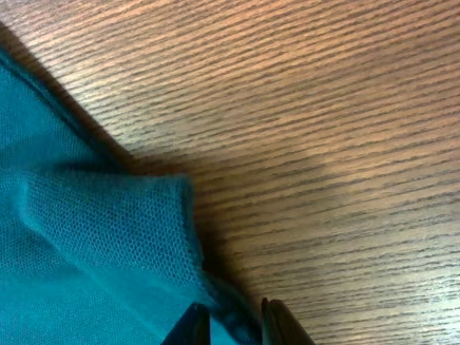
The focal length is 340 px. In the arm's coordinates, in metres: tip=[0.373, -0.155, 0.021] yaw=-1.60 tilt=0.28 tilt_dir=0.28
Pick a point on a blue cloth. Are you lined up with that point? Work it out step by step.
Blue cloth: pixel (58, 279)
Going straight down, the gripper lands at: (250, 270)
Gap right in the picture ≈ -0.072 m
Gap up in the picture ≈ -0.004 m
Picture right, in the arm's axes = (cos(yaw), sin(yaw)) = (cos(-1.60), sin(-1.60)) = (-0.029, -1.000)
Picture up, in the arm's axes = (-sin(yaw), cos(yaw)) = (1.000, -0.029)
Move = gap right * picture right + gap up * picture up = -0.072 * (-0.029, -1.000) + (-0.004) * (1.000, -0.029) = (-0.002, 0.072) m
Target = tip + move = (0.373, -0.155) + (-0.002, 0.072) = (0.371, -0.083) m
Length of the move = sqrt((-0.002)^2 + 0.072^2) = 0.072 m
Lined up (within 0.02 m)? 0.072 >= 0.02, so no
